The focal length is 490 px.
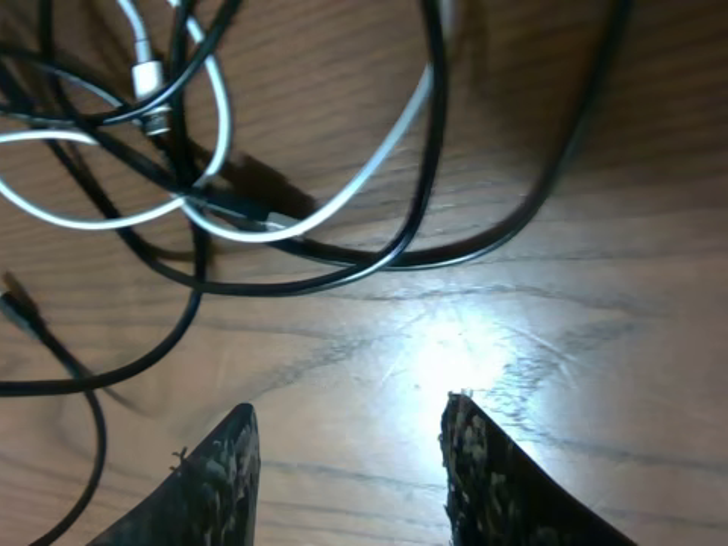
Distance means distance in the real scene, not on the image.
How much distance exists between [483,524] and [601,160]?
0.10 m

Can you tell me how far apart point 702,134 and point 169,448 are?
0.774 feet

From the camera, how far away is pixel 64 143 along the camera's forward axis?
0.19 metres

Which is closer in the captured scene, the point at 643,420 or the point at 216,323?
the point at 643,420

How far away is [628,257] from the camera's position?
14.0 centimetres

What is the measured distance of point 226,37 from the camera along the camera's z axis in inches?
6.13

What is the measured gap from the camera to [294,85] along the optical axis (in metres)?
0.15

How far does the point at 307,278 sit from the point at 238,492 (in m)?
0.10

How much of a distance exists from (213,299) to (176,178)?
0.159 feet

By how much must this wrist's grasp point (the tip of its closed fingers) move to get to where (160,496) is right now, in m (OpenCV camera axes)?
(-0.021, -0.007, -0.035)

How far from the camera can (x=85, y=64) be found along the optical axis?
6.91 inches

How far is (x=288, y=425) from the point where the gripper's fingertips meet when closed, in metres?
0.11

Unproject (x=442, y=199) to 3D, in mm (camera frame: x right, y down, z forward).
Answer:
(24, -22, 151)

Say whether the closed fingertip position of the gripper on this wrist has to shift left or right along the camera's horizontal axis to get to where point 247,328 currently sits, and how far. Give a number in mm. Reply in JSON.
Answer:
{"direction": "left", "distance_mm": 41}

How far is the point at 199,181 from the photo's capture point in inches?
6.81

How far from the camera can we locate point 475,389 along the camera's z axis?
0.17m

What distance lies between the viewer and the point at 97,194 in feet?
0.63

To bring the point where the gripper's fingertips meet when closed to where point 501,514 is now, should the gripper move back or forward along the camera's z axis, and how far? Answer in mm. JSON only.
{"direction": "back", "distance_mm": 32}

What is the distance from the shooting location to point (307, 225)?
16.1cm

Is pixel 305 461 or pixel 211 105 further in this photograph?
pixel 305 461

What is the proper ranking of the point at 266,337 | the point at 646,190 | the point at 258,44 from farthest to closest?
the point at 266,337 > the point at 258,44 > the point at 646,190

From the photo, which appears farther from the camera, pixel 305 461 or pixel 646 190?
pixel 305 461

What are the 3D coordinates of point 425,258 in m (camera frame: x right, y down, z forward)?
(0.019, -0.005, 0.159)

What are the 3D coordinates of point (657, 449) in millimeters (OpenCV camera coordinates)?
(90, 54, 155)

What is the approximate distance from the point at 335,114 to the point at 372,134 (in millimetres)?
13

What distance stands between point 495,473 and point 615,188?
99 mm

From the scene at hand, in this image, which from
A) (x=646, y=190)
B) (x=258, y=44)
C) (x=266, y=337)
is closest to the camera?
(x=646, y=190)
